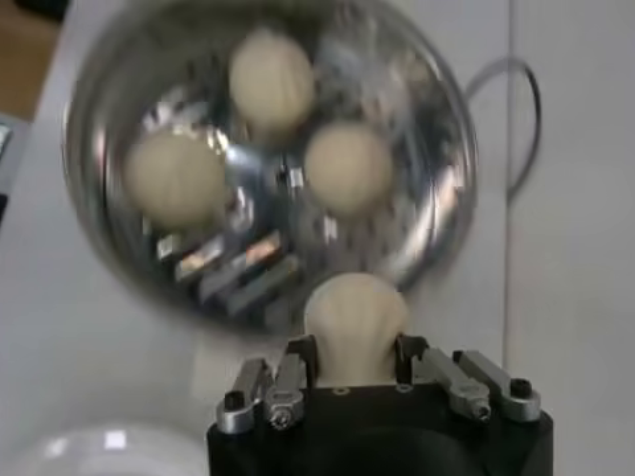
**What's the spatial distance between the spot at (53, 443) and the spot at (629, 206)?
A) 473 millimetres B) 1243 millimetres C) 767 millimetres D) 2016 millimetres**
C

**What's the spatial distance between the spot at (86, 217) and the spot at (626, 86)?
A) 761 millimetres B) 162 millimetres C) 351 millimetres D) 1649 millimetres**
A

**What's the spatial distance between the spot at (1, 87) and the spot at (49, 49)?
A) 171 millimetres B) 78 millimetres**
A

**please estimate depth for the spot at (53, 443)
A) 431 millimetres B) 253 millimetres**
A

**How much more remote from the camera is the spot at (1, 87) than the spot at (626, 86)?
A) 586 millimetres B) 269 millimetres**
A

